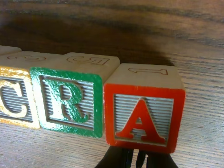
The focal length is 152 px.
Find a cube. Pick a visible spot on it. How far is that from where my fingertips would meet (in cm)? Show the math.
Where the fingertips would meet: pixel (128, 139), depth ≈ 9.5 cm
Cube: pixel (144, 117), depth ≈ 5.8 cm
Forward = object depth − fingertip depth = 5.8 − 9.5 = -3.7 cm
Right of the fingertips ≈ 0.6 cm
Down from the fingertips ≈ -2.2 cm
Total distance = √(forward² + right² + down²) = √((-3.7)² + 0.6² + (-2.2)²) = 4.3 cm
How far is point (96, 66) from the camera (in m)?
0.064
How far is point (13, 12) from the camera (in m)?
0.084
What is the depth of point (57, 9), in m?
0.079
